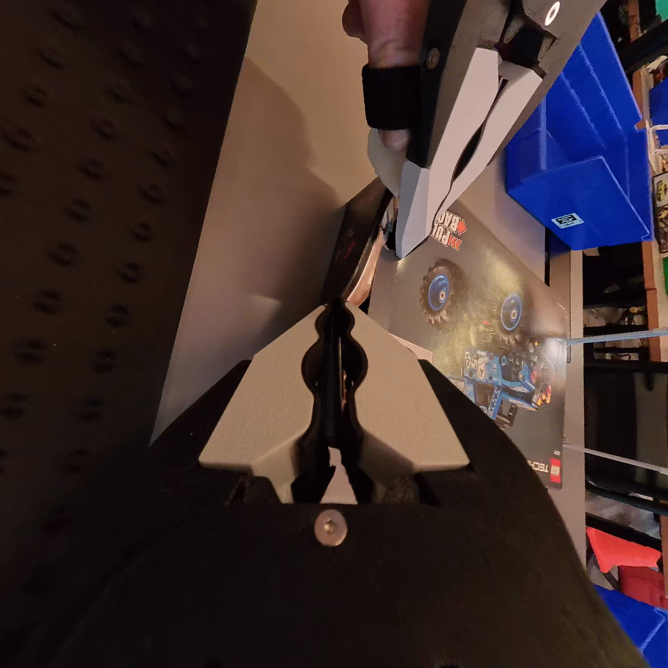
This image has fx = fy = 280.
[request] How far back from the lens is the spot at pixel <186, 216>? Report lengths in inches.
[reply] 6.2
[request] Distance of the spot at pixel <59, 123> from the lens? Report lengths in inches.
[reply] 4.9
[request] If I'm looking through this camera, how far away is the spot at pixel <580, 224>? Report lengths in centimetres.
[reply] 45.2
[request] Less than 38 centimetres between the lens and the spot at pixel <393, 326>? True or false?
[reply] True
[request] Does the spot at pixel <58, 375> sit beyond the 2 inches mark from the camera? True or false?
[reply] True
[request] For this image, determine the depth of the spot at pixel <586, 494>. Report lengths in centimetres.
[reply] 234.4
